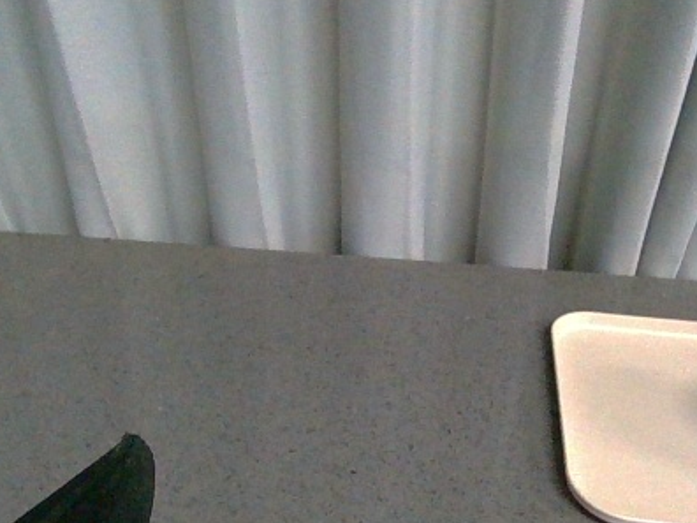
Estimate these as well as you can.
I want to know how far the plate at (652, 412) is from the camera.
Roughly 48 cm from the viewpoint.
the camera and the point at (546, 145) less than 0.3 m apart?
No
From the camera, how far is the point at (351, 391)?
It's roughly 51 cm from the lens.
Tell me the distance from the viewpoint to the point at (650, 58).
57 cm from the camera.
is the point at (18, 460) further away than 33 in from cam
No
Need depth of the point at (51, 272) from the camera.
Roughly 69 cm.
